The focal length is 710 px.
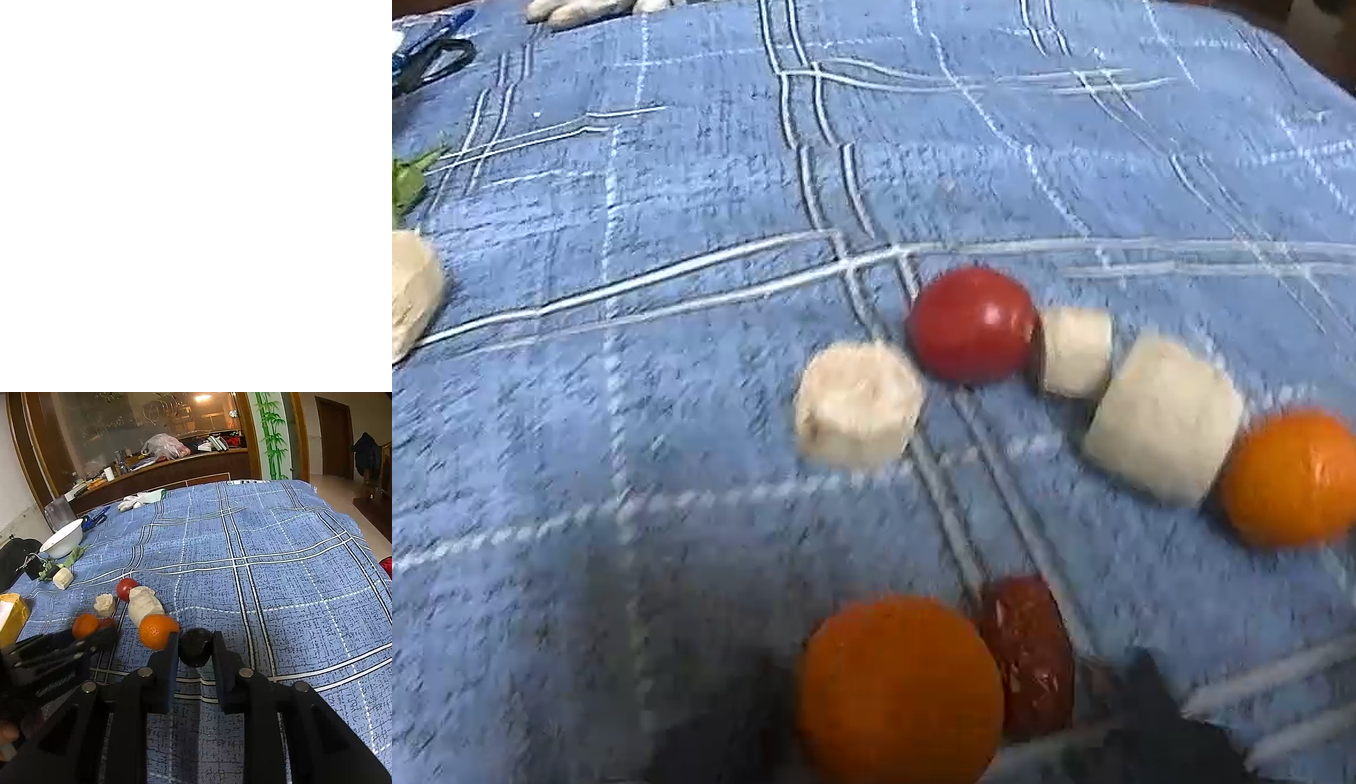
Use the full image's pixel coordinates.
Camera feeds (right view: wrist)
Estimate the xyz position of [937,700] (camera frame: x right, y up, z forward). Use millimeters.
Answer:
(8, -41, 89)

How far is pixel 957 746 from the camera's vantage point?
88 mm

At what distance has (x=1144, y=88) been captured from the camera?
0.319m

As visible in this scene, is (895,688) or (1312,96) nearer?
(895,688)

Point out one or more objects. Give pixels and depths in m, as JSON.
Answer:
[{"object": "dark red date", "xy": [1028, 655], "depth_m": 0.106}, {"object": "red tomato", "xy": [972, 323], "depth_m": 0.158}]

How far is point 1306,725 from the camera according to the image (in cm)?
10.8

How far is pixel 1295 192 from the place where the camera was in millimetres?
262

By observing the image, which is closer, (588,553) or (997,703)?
(997,703)

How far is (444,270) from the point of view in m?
0.183

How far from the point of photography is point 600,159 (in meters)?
0.242

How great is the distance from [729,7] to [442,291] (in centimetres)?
26.6

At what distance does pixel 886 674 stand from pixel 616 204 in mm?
186

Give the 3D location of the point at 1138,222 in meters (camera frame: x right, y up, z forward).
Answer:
(0.090, 0.060, 0.228)

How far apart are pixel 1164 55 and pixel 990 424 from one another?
312 millimetres

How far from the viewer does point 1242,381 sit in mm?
174

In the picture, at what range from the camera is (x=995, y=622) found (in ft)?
0.362

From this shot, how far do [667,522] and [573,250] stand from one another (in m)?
0.108

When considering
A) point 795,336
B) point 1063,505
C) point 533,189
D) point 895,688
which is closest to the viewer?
point 895,688
